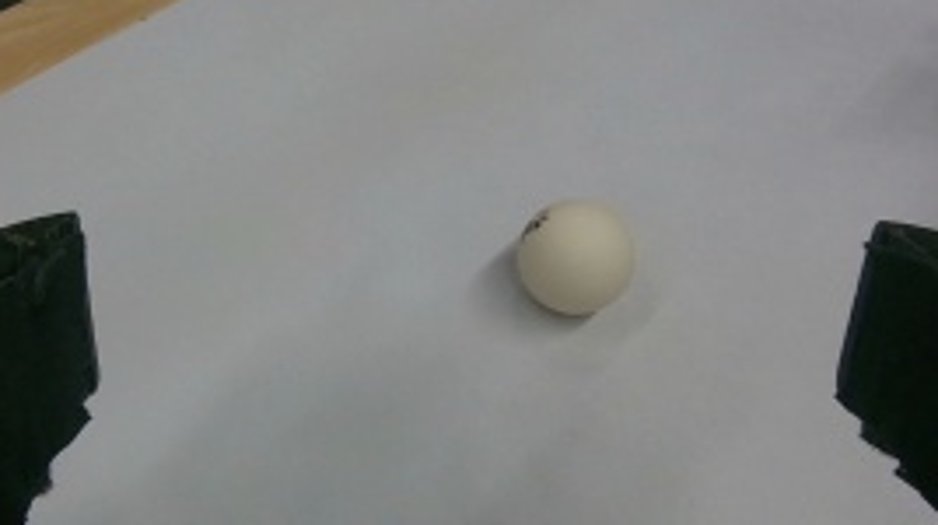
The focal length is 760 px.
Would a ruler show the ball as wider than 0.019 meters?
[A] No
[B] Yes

[B] Yes

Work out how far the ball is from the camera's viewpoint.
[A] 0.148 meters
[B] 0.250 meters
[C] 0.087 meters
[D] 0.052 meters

[B] 0.250 meters

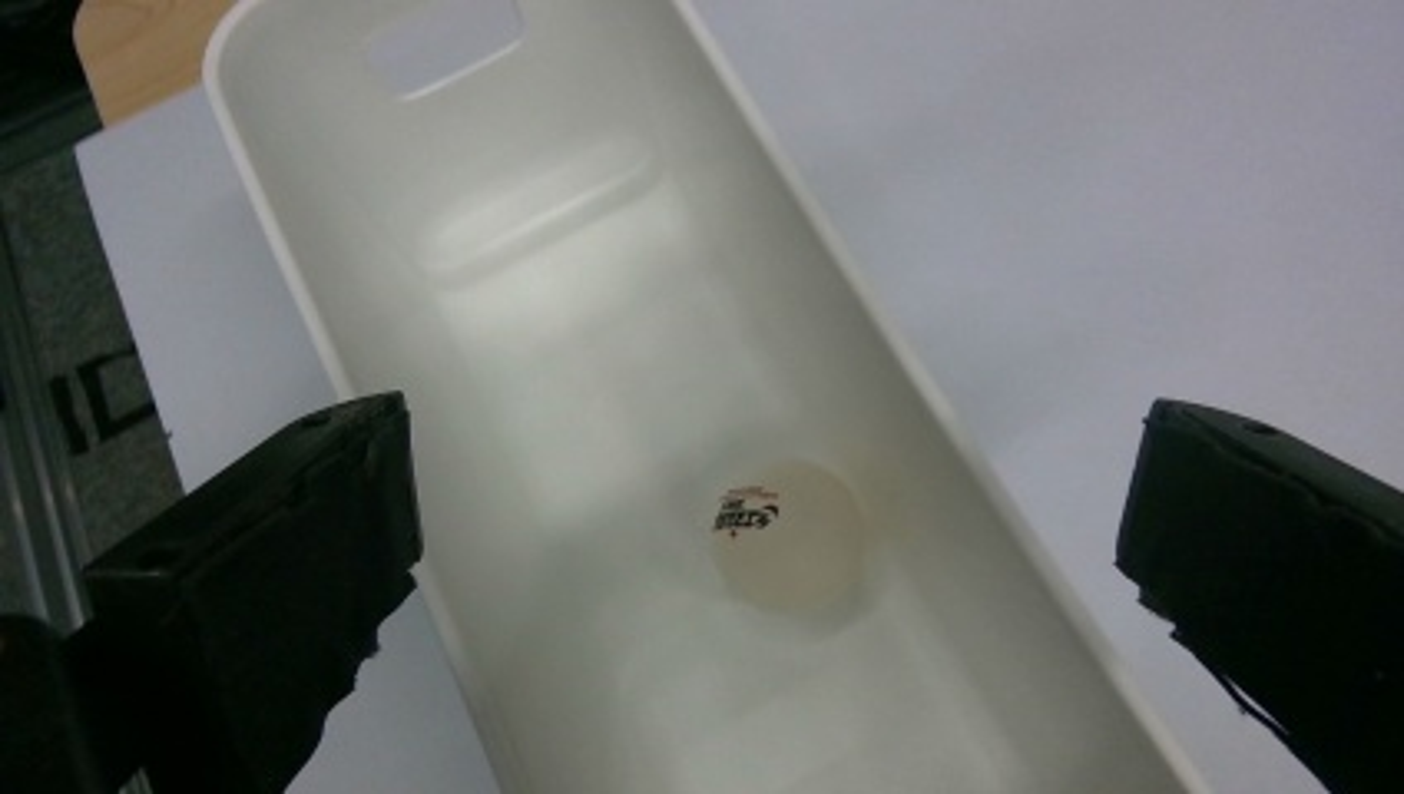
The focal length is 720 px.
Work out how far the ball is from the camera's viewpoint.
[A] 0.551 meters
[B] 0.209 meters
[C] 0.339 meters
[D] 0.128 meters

[B] 0.209 meters

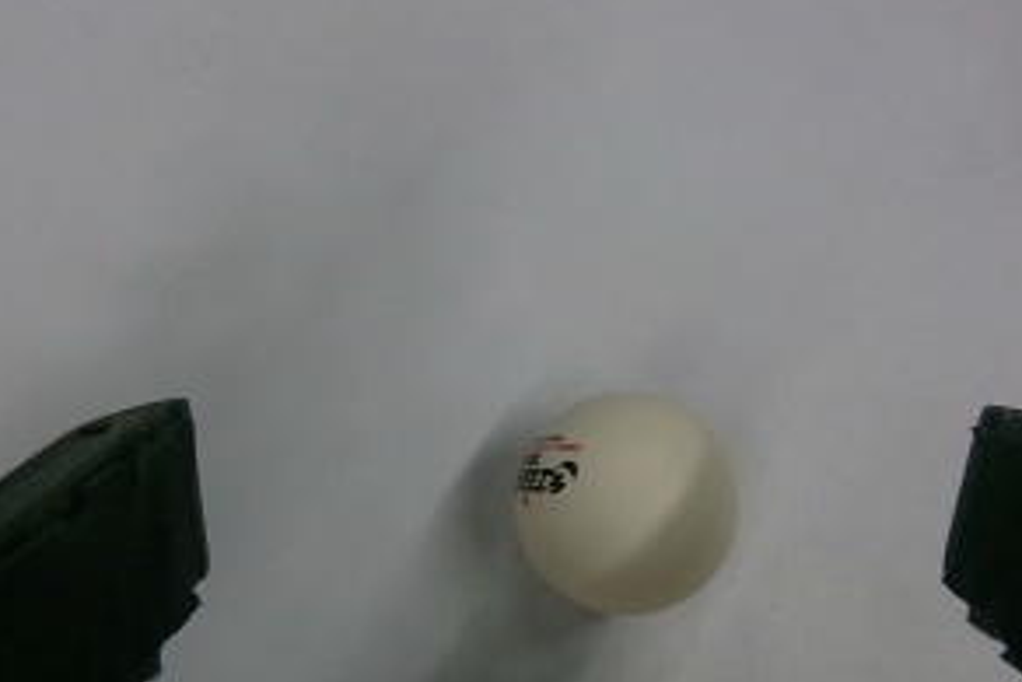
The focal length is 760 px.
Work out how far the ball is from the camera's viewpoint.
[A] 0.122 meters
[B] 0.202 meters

[A] 0.122 meters

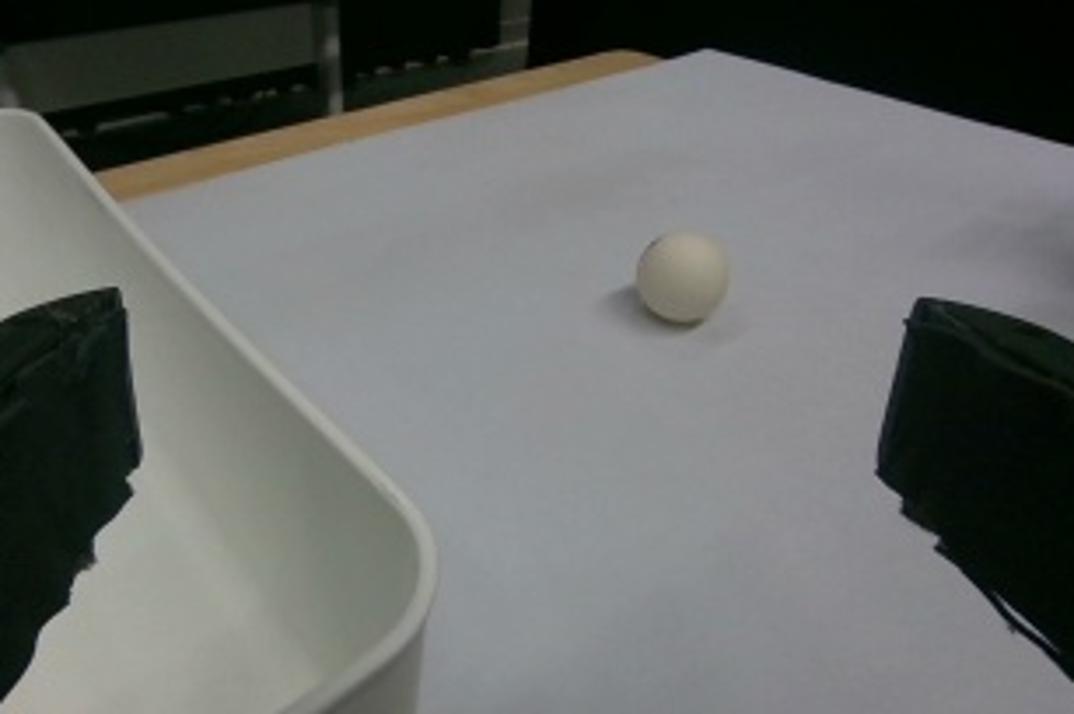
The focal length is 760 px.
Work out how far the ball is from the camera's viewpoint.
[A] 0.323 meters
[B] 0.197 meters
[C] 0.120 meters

[A] 0.323 meters

